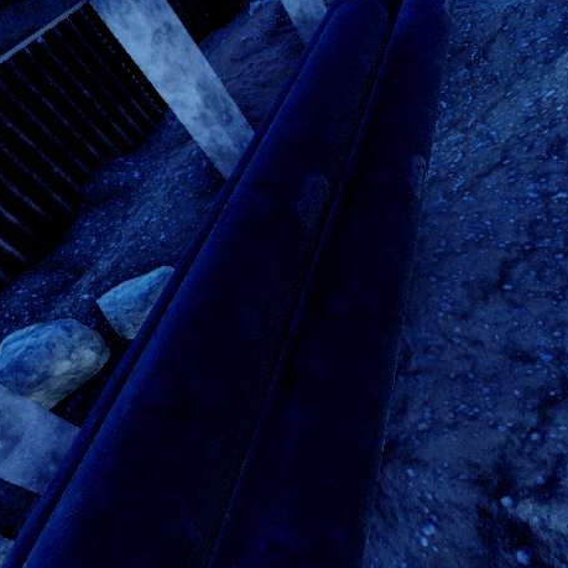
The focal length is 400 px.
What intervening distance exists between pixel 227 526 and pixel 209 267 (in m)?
1.25

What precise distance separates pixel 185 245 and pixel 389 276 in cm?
452

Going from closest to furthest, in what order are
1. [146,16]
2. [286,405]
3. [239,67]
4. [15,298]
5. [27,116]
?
[286,405], [146,16], [15,298], [27,116], [239,67]

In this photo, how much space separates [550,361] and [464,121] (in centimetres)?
451

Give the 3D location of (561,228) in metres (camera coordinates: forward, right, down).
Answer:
(4.26, 2.72, -0.57)

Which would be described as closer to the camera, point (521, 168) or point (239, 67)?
point (521, 168)

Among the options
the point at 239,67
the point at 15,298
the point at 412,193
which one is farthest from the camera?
the point at 239,67

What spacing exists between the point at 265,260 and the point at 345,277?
0.62 meters

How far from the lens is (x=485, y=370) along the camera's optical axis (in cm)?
374

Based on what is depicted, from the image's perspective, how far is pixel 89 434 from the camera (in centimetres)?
282

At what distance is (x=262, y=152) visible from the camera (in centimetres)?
271

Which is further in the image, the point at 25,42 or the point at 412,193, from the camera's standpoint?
the point at 25,42

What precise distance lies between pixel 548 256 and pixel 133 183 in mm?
7542

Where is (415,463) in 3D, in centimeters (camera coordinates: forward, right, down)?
(339, 101, 142)

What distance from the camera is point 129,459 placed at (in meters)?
1.55

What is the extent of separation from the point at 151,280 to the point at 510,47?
7.07m

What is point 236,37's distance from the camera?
10970mm

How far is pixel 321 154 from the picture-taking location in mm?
2712

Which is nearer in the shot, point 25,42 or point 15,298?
point 25,42

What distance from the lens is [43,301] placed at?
665cm

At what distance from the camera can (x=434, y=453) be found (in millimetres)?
3400

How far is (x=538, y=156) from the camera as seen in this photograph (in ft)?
16.1

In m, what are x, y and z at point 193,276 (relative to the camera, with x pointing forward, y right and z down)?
(2.13, -0.51, -0.05)
